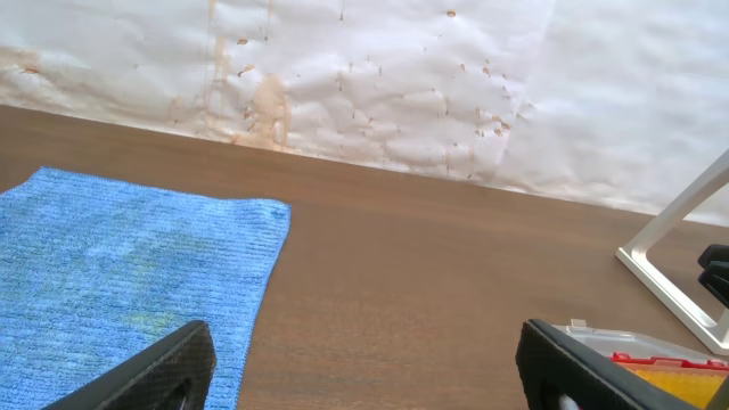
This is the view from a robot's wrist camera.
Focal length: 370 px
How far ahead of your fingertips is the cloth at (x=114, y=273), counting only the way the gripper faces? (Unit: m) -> 0.166m
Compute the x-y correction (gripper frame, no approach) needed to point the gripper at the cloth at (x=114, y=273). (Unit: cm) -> 21.5cm left, 11.4cm down
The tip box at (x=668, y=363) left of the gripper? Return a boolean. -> false
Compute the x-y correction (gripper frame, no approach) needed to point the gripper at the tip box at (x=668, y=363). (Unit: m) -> 0.230m right, 0.159m down
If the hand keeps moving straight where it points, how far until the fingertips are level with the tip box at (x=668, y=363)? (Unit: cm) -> 14.1cm
